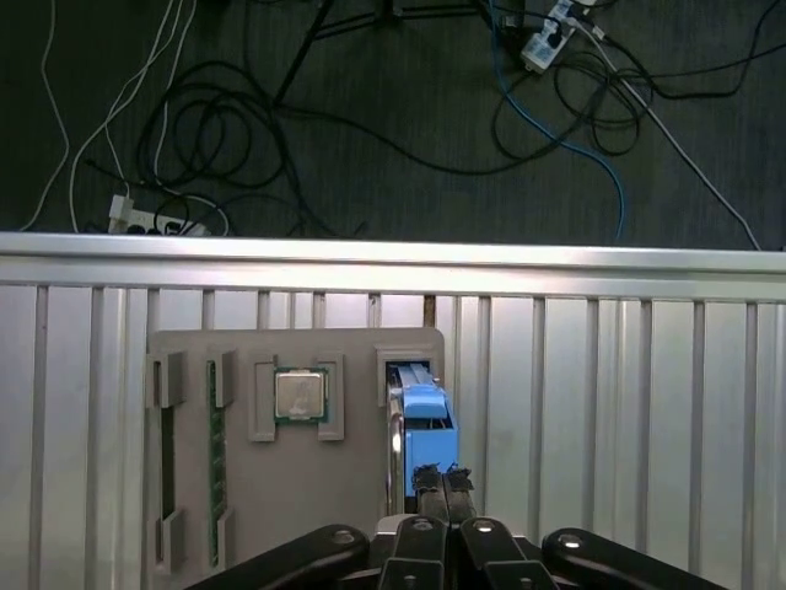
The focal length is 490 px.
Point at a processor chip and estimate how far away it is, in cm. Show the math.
Location: (301, 392)
Endpoints: (275, 395), (326, 395)
Span in pixels = 326 − 275 = 51 px
Physical span ≈ 3.4 cm
Depth = focal length × physical span ÷ span in pixels = 490 × 3.4 ÷ 51 = 32.7 cm
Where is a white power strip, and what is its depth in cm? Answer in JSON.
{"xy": [538, 54], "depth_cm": 116.4}
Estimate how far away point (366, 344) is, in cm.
34.2
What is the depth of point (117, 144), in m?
1.189
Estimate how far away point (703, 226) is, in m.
1.192
